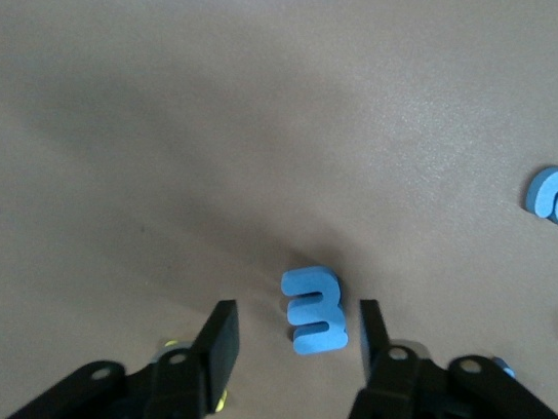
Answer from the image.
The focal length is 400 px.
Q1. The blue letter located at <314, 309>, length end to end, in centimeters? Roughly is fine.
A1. 4 cm

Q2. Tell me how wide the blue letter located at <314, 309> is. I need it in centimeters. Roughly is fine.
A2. 2 cm

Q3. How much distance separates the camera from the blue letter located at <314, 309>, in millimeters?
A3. 167 mm

